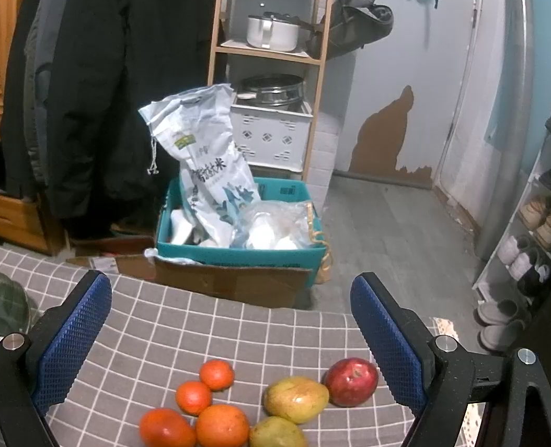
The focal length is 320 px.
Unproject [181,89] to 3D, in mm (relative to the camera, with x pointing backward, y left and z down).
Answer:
(-693, 218, -318)

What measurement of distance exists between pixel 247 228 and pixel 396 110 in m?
1.314

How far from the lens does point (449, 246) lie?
139.4 cm

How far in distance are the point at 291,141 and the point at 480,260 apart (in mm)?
1154

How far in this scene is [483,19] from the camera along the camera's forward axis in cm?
120.7

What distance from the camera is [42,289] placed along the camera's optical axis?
1.372 ft

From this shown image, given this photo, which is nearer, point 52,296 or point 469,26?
point 52,296

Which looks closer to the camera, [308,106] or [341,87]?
[308,106]

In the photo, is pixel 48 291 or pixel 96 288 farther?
pixel 48 291

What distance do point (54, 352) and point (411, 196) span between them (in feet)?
6.222

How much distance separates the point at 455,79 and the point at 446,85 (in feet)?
0.244

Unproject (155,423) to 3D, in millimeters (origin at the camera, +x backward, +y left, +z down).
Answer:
(-273, 115, 214)

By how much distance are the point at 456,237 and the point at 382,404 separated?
4.386 feet

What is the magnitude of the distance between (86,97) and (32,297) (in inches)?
16.05

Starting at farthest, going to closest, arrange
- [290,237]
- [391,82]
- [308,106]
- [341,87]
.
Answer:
1. [391,82]
2. [341,87]
3. [308,106]
4. [290,237]

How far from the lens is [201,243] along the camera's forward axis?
0.689 meters

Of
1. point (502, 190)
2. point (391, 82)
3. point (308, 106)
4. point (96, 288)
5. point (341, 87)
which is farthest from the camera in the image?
point (391, 82)

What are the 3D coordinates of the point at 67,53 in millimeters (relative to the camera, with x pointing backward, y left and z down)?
(-490, 418, -343)

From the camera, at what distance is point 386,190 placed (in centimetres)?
175.0

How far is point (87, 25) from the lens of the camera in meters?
0.484

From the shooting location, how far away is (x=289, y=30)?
0.747 meters

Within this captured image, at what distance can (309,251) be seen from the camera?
659 millimetres

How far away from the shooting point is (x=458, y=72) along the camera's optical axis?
145.2cm
